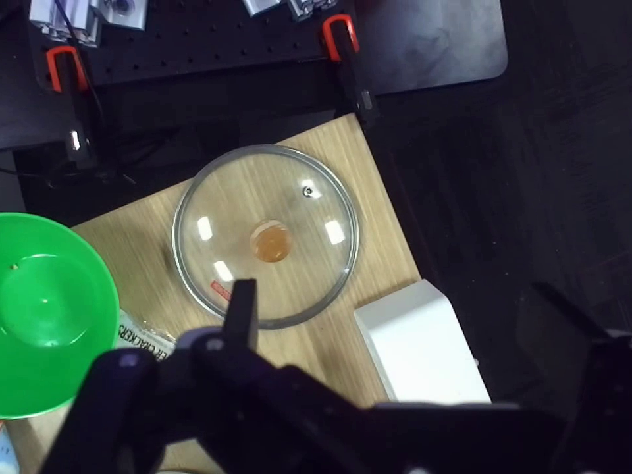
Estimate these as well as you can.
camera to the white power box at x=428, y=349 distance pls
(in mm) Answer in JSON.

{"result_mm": 428}

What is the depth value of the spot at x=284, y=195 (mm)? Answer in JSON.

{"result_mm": 455}

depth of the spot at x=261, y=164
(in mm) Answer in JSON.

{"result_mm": 450}

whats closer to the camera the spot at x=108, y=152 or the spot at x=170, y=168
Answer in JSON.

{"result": "spot at x=108, y=152"}

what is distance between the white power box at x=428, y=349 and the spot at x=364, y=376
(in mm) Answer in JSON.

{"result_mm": 83}

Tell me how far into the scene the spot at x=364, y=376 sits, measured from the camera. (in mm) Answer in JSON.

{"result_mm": 480}

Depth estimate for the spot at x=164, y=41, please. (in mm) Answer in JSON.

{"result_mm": 446}

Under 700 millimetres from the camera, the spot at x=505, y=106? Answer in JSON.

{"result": false}

